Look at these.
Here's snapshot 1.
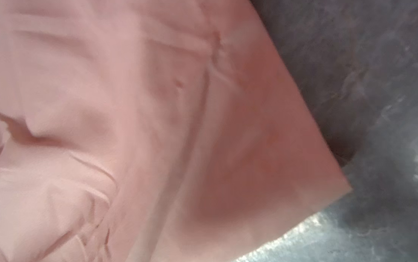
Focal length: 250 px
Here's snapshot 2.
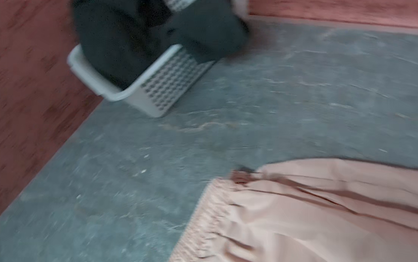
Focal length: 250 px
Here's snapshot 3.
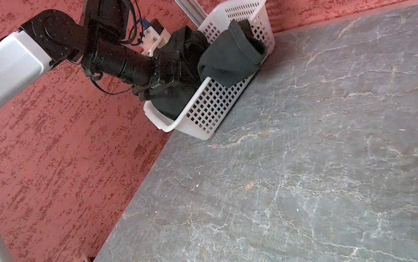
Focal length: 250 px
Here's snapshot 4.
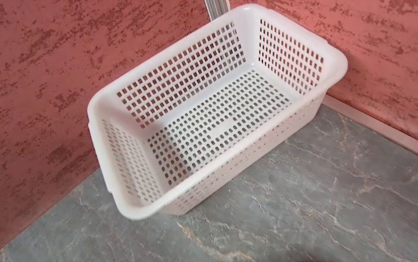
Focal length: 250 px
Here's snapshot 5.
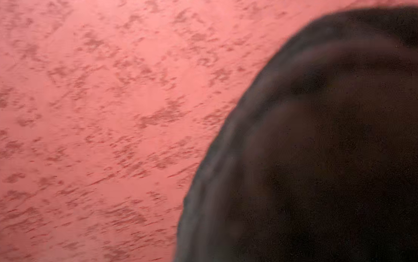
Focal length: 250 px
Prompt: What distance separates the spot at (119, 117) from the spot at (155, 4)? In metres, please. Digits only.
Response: 0.144

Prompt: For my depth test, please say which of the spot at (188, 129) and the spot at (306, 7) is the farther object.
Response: spot at (188, 129)

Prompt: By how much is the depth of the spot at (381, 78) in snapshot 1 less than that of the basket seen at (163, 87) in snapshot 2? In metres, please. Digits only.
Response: 0.377

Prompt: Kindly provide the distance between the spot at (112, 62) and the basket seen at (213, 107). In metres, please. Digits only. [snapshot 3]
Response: 0.207

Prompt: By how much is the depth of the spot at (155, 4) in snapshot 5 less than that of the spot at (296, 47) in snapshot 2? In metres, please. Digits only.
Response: 0.220

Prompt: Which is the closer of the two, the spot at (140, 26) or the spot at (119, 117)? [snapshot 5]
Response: spot at (140, 26)

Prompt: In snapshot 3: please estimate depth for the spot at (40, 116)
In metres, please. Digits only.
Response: 0.662

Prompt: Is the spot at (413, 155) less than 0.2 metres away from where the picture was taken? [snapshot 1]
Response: yes

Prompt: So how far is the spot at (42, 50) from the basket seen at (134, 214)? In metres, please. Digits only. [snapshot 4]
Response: 0.298

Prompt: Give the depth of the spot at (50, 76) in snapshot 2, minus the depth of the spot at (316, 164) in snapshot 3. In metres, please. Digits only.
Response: 0.258

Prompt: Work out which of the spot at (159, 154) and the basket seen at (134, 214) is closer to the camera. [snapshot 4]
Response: basket seen at (134, 214)

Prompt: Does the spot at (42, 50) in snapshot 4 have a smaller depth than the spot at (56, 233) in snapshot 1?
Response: no

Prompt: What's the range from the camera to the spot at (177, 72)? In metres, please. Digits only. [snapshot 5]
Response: 0.293

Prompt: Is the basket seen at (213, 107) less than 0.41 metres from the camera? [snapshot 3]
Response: no

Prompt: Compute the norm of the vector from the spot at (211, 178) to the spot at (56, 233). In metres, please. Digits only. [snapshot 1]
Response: 0.133

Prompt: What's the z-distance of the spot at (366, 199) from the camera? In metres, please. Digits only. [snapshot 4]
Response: 0.313

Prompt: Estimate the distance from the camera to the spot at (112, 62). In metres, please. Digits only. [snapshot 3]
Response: 0.481

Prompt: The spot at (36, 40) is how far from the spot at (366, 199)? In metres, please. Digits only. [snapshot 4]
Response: 0.520

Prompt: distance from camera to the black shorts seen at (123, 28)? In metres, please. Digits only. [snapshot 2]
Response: 0.547

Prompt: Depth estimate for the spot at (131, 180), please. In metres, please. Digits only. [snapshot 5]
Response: 0.407

